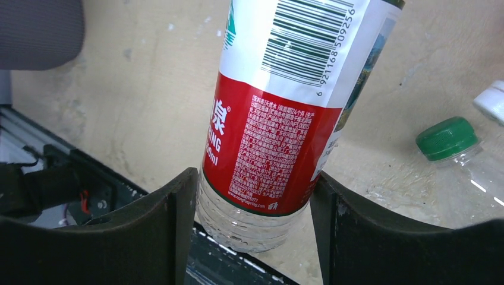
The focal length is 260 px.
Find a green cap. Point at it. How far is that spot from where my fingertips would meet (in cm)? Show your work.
Where the fingertips would meet: at (254, 173), depth ≈ 15.0 cm
Green cap: at (449, 138), depth ≈ 15.8 cm
Ahead = object depth − fingertip depth = 15.8 − 15.0 = 0.8 cm
Right of the fingertips ≈ 12.2 cm
Down from the fingertips ≈ -2.1 cm
Total distance = √(ahead² + right² + down²) = √(0.8² + 12.2² + (-2.1)²) = 12.4 cm
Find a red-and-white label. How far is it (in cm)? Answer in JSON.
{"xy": [287, 78], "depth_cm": 8.4}
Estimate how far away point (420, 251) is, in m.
0.05
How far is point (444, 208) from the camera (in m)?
0.20
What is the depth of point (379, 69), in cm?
21.0
